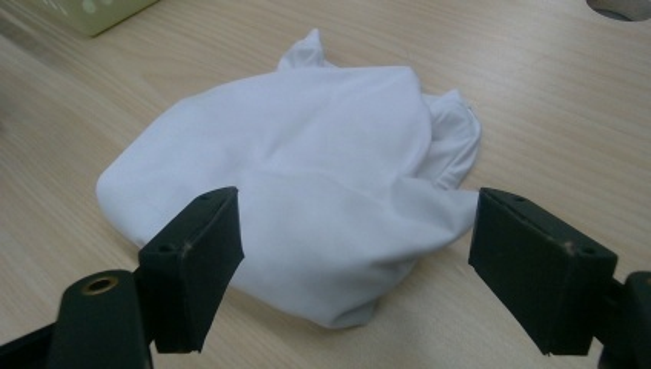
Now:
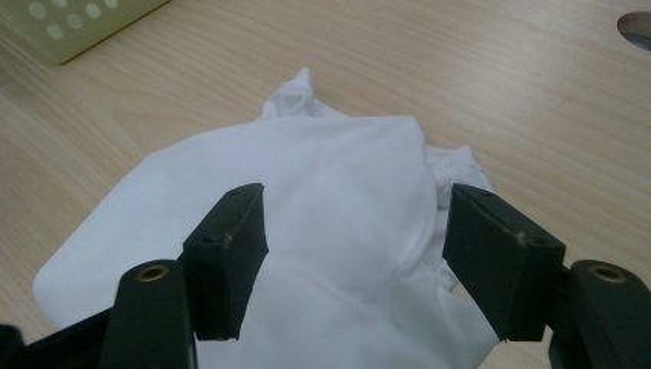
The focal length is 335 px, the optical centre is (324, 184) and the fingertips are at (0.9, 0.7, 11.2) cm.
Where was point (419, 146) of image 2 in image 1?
[415, 88]
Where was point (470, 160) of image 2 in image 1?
[458, 99]
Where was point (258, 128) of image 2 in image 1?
[275, 79]
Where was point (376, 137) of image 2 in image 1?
[377, 82]
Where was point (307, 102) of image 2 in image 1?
[318, 55]
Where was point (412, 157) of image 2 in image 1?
[409, 98]
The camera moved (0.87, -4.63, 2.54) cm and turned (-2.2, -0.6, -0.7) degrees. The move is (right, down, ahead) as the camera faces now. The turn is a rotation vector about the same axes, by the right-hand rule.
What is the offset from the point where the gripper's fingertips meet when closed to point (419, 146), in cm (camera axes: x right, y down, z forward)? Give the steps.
In image 1: (415, 88)
Lens distortion: small
Without the rotation = (415, 88) rotated by (2.2, 0.6, 0.7) degrees = (421, 75)
Shift in y = 75 − 146 = -71 px
Pixels from centre = 75 − 184 = -109 px
Depth = (focal length × move down − pixels from centre × move ahead) ÷ shift = (335 × (-4.63) − (-109) × 2.54) ÷ (-71) = (-1551.05 − (-276.86)) ÷ (-71) = -1274.19 ÷ (-71) = 17.9 cm
Right of the camera = (x − centre x) × depth ÷ focal length = (419 − 324) × 17.9 ÷ 335 = 5.1 cm
Down from the camera = (y − centre y) × depth ÷ focal length = (146 − 184) × 17.9 ÷ 335 = -2.0 cm
Offset = (right, down, depth) − fingertips = (5.1, -2.0, 17.9) − (0.9, 0.7, 11.2) = (4.2, -2.7, 6.7) cm
Would the fingertips close on that exact spot? no
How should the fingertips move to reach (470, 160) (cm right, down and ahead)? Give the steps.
In image 1: (458, 99)
Lens distortion: small
Without the rotation = (458, 99) rotated by (2.2, 0.6, 0.7) degrees = (465, 86)
Shift in y = 86 − 160 = -74 px
Pixels from centre = 86 − 184 = -98 px
Depth = (focal length × move down − pixels from centre × move ahead) ÷ shift = (335 × (-4.63) − (-98) × 2.54) ÷ (-74) = (-1551.05 − (-248.92)) ÷ (-74) = -1302.13 ÷ (-74) = 17.6 cm
Right of the camera = (x − centre x) × depth ÷ focal length = (470 − 324) × 17.6 ÷ 335 = 7.7 cm
Down from the camera = (y − centre y) × depth ÷ focal length = (160 − 184) × 17.6 ÷ 335 = -1.3 cm
Offset = (right, down, depth) − fingertips = (7.7, -1.3, 17.6) − (0.9, 0.7, 11.2) = (6.8, -2.0, 6.4) cm
Would the fingertips close on that exact spot? no
